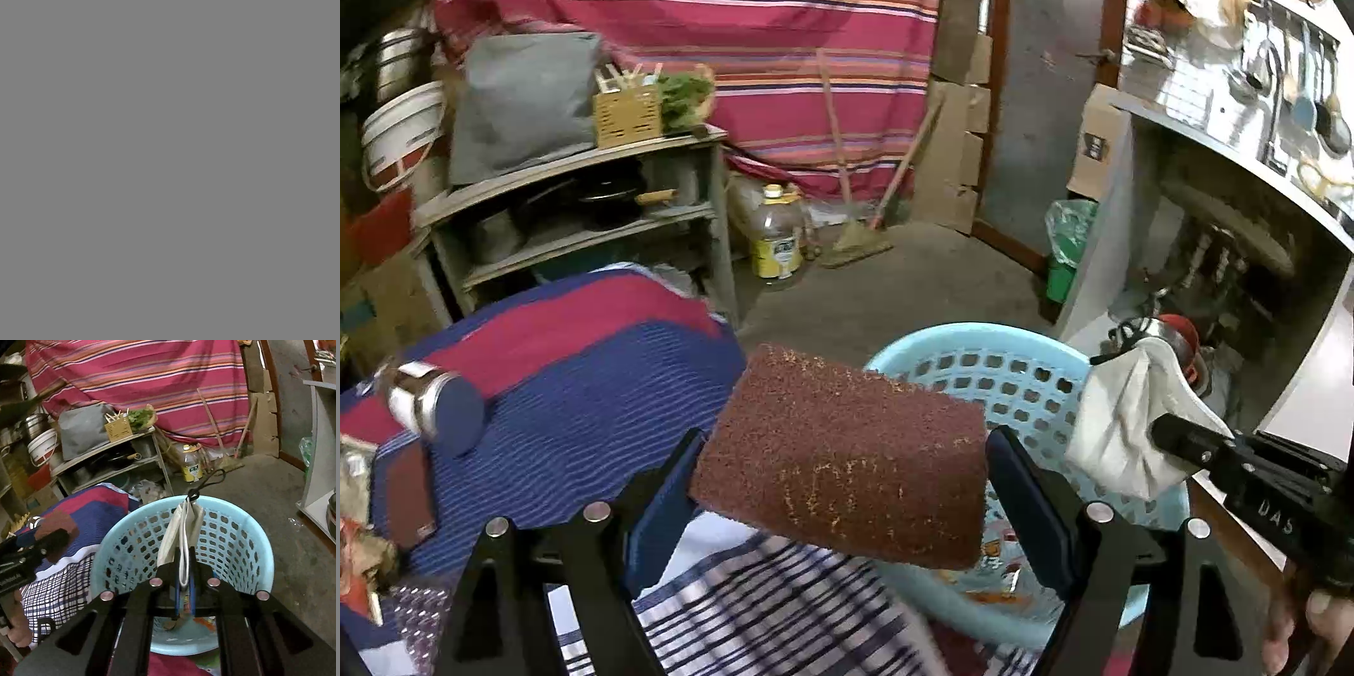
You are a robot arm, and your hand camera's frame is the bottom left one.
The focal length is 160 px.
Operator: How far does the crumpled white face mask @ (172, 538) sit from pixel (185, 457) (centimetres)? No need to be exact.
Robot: Close to 117 centimetres.
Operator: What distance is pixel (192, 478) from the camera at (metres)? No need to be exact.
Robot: Maybe 1.24 metres.
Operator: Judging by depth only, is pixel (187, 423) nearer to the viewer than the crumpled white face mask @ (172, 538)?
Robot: no
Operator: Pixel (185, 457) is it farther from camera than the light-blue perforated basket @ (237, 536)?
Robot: yes
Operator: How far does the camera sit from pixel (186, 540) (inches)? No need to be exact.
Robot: Close to 5 inches.
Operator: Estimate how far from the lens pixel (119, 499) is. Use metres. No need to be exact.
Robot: Close to 0.48 metres.
